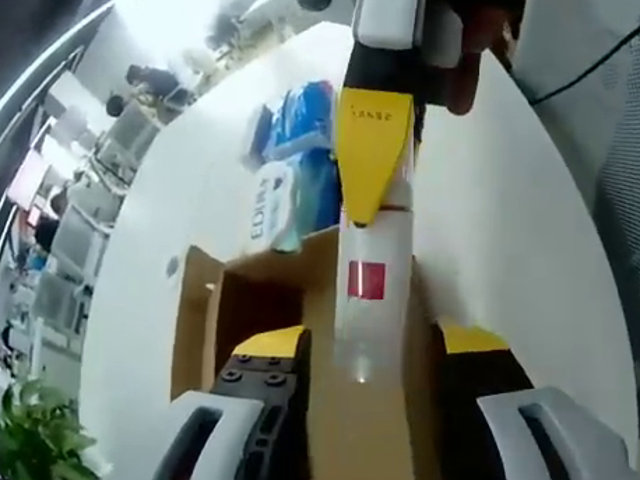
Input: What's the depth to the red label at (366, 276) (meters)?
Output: About 0.111 meters from the camera.
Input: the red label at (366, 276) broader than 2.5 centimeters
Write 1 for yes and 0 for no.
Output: 0
